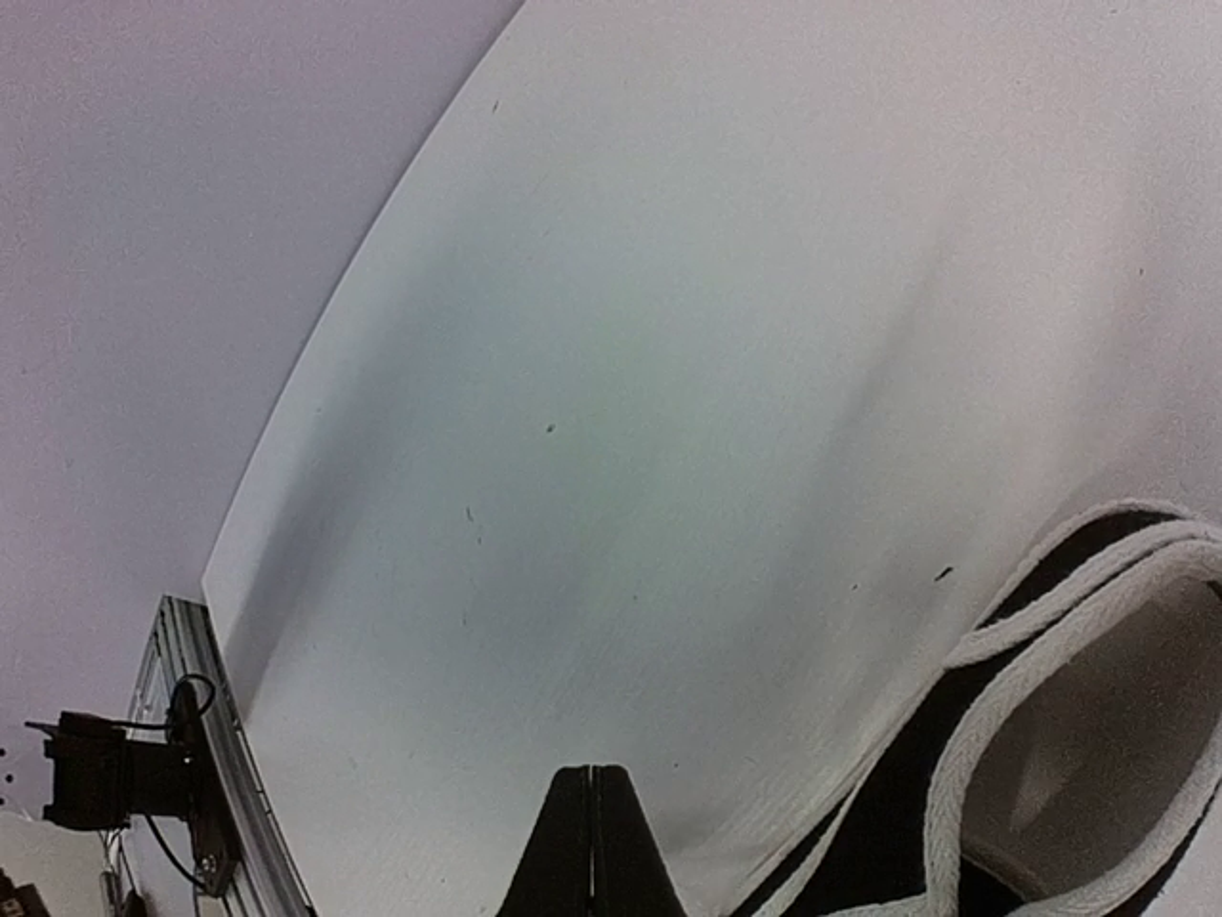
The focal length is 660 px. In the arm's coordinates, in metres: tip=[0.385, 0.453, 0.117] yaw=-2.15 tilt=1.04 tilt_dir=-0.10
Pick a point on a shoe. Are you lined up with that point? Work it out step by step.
Shoe: pixel (1045, 784)
Spot straight below the gripper: (837, 748)
Gap right in the picture: about 0.063 m
Gap up in the picture: about -0.018 m
Picture right, in the arm's axes = (cos(yaw), sin(yaw)) = (cos(-2.15), sin(-2.15)) = (-0.547, -0.837)
Picture up, in the arm's axes = (-sin(yaw), cos(yaw)) = (0.837, -0.547)
Move = gap right * picture right + gap up * picture up = 0.063 * (-0.547, -0.837) + (-0.018) * (0.837, -0.547) = (-0.050, -0.043) m
New position = tip + move = (0.385, 0.453) + (-0.050, -0.043) = (0.335, 0.410) m
Distance to move = sqrt((-0.050)^2 + (-0.043)^2) = 0.066 m
Lined up (within 0.02 m)? 0.066 >= 0.02, so no
